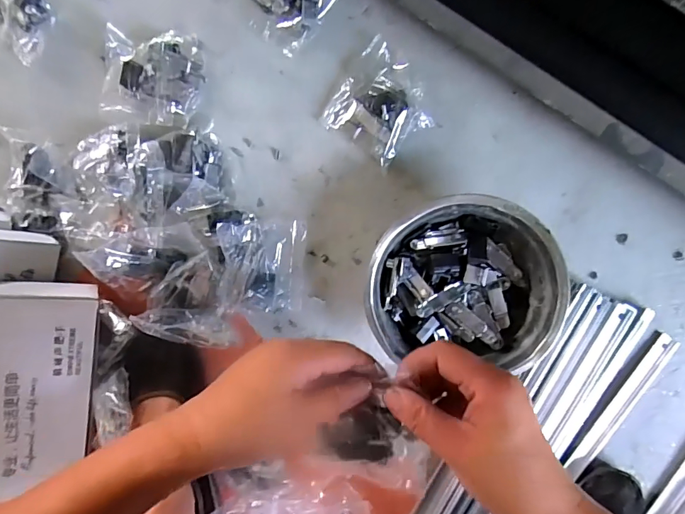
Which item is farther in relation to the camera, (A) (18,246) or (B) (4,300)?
(A) (18,246)

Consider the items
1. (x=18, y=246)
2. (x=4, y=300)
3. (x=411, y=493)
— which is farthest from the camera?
(x=411, y=493)

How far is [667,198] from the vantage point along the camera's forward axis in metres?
0.44

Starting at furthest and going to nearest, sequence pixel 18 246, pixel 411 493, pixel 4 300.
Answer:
pixel 411 493 → pixel 18 246 → pixel 4 300

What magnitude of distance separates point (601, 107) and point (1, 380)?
595 millimetres

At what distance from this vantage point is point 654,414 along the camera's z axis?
46.4 cm

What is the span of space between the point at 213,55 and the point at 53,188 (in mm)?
216

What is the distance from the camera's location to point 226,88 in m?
0.46

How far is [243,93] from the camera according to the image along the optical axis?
459 mm

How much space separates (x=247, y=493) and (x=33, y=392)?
9.27 inches

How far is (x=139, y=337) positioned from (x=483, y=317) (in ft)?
1.14

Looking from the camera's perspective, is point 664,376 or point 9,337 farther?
point 664,376

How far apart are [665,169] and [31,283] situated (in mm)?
590

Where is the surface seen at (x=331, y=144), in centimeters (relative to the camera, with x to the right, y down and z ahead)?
(-1.2, -11.8, 45.7)

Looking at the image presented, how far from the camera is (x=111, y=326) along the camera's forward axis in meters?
0.45

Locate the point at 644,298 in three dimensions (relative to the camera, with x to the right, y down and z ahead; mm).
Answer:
(317, 44, 457)

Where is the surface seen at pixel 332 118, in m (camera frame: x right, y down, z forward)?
(-0.011, -0.142, 0.449)

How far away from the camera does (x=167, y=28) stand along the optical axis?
0.46 meters

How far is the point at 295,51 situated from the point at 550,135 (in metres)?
0.27

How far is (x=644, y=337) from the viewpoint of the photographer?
454 millimetres

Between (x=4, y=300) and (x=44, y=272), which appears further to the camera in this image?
(x=44, y=272)

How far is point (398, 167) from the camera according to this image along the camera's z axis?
45.7cm

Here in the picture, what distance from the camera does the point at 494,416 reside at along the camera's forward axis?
0.848 feet
